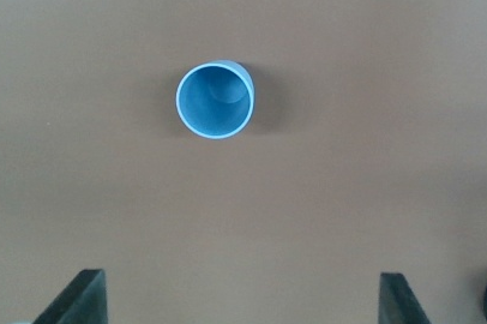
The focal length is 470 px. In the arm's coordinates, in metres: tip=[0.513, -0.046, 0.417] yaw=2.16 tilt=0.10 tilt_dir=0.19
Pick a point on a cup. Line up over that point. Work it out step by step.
Cup: pixel (215, 94)
Where the gripper would land: (278, 91)
Offset right in the picture ~ -0.080 m
Offset up in the picture ~ -0.002 m
Picture right, in the arm's axes = (cos(yaw), sin(yaw)) = (cos(2.16), sin(2.16)) = (-0.556, 0.831)
Picture up, in the arm's axes = (-sin(yaw), cos(yaw)) = (-0.831, -0.556)
Move = offset right * picture right + offset up * picture up = -0.080 * (-0.556, 0.831) + (-0.002) * (-0.831, -0.556) = (0.046, -0.065) m
Target = tip + move = (0.513, -0.046) + (0.046, -0.065) = (0.559, -0.111) m
Distance to move = sqrt(0.046**2 + (-0.065)**2) = 0.080 m
Lined up already (within 0.02 m)? 0.080 >= 0.02, so no
